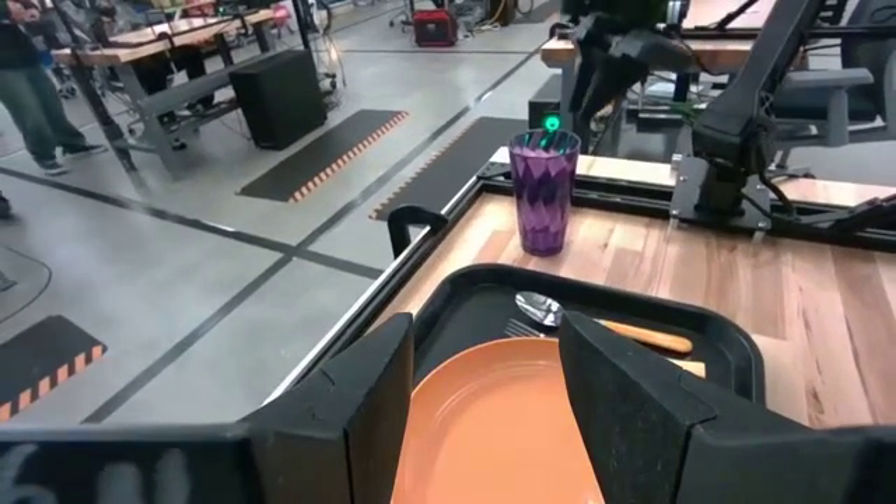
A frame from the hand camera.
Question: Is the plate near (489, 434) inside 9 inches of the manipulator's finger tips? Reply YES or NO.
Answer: NO

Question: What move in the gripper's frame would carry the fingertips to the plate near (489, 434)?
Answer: 1.0 inches to the right, then 9.6 inches down, then 9.6 inches forward

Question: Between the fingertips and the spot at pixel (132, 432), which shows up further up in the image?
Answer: the fingertips

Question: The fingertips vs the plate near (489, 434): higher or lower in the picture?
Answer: higher

